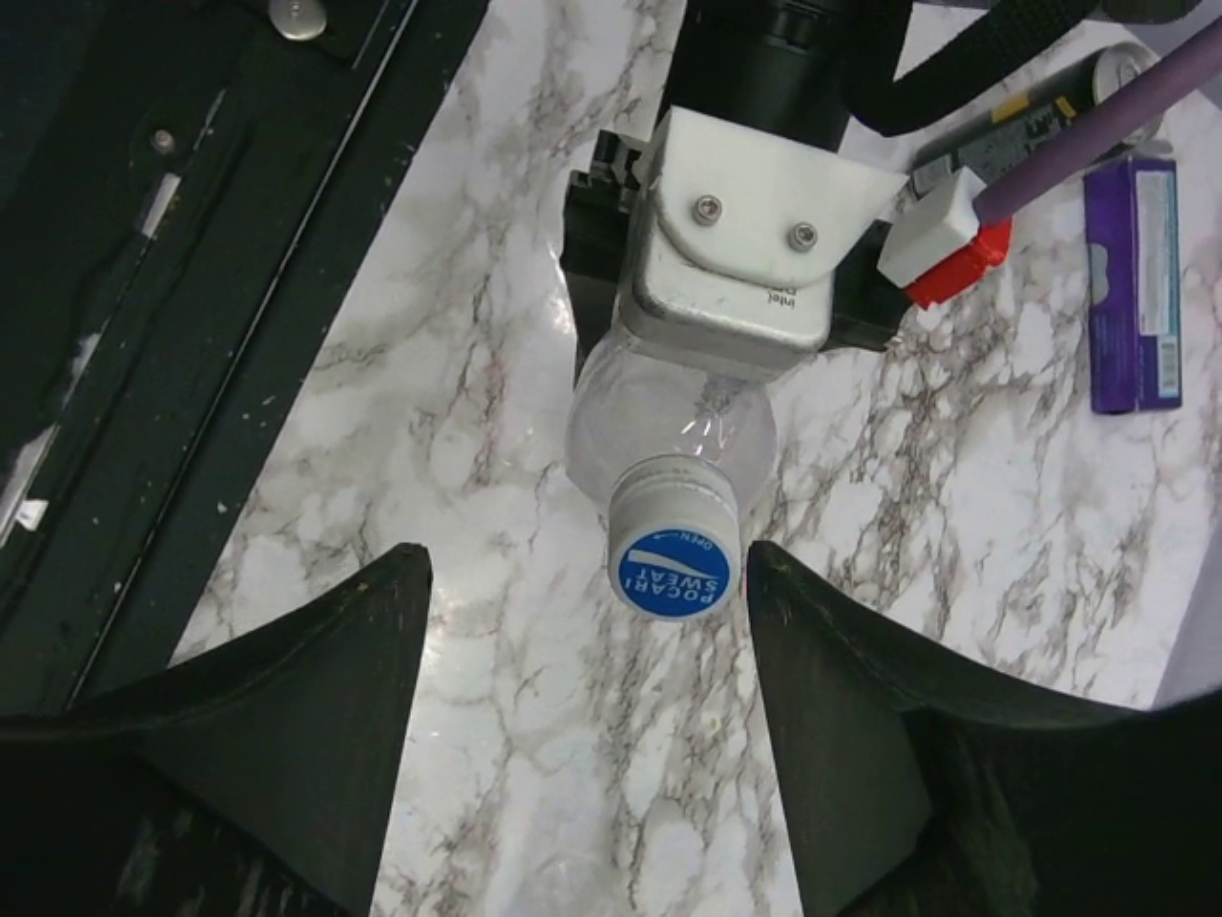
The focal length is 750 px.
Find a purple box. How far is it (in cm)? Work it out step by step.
Location: (1131, 191)
Edge pixels: (1129, 159), (1136, 409)
Apparent size = sqrt((1136 - 1129)^2 + (409 - 159)^2) = 250 px
Physical size: about 18.5 cm
Depth = focal length * physical size / apparent size = 750 * 18.5 / 250 = 55.5 cm
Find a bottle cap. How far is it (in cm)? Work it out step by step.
Location: (673, 514)
Edge pixels: (674, 457), (674, 619)
Apparent size = 619 - 457 = 162 px
Physical size: about 3.7 cm
Depth = focal length * physical size / apparent size = 750 * 3.7 / 162 = 17.1 cm
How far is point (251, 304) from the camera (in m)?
0.413
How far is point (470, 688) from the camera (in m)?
0.454
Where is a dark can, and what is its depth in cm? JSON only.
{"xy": [995, 142], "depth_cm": 45.4}
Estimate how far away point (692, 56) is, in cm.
21.0
